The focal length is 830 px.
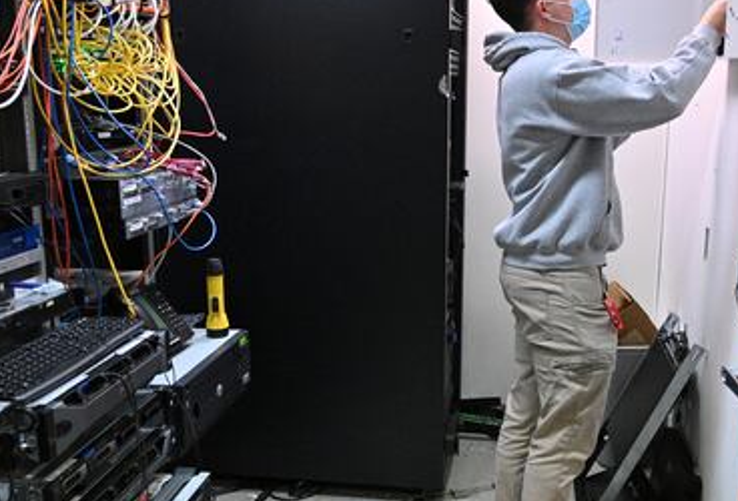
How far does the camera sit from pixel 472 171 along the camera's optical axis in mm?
3251

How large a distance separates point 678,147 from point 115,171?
196cm

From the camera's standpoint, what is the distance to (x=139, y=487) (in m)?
1.83

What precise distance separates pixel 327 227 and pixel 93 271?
849 mm

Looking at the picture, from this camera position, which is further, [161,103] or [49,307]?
[161,103]

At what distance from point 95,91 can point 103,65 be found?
0.08 metres

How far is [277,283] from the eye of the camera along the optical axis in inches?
105

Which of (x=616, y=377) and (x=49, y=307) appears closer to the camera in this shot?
(x=49, y=307)

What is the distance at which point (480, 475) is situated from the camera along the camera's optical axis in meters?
2.91

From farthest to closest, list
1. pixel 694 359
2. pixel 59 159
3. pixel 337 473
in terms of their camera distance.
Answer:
pixel 337 473, pixel 694 359, pixel 59 159

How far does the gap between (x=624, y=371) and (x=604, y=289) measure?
2.70 feet

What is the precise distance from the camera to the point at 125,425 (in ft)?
5.63

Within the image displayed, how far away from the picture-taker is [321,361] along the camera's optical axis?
2.68 meters

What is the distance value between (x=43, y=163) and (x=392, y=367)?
50.7 inches

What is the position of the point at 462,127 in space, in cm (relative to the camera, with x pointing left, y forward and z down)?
(-34, 297, -45)

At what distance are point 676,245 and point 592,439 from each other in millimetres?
1101

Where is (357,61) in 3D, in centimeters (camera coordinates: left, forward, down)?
(3, 251, -57)

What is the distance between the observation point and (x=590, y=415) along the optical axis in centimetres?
200

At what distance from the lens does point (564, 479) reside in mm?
2003

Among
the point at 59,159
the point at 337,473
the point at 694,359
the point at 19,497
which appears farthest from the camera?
the point at 337,473

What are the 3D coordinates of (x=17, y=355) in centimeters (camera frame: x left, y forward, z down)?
(64, 155, 19)

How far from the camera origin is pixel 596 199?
1.93m

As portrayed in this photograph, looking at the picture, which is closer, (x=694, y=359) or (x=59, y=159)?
(x=59, y=159)
